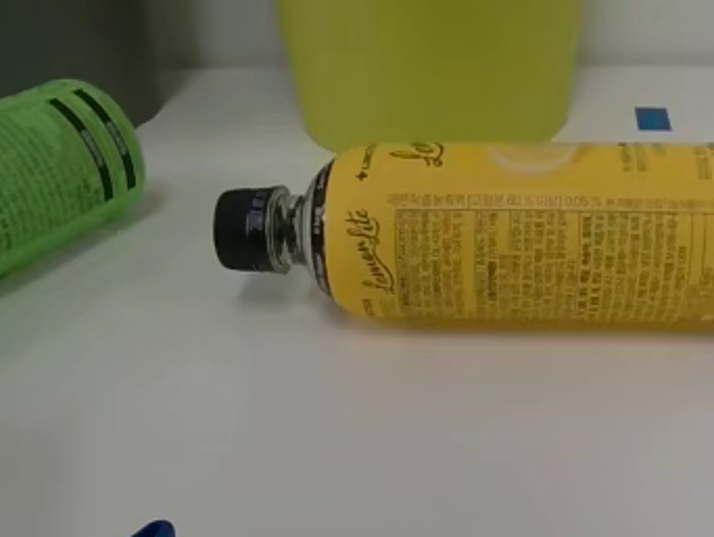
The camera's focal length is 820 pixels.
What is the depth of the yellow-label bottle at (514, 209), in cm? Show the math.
Physical size ≈ 6.3 cm
Opposite edges: (514, 145), (514, 324)
Size in pixels = 324 - 145 = 179 px
Depth = focal length × physical size / size in pixels = 820 × 6.3 / 179 = 28.9 cm
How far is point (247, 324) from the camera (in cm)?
31.0
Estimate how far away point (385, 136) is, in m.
0.425
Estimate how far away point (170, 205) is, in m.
0.397
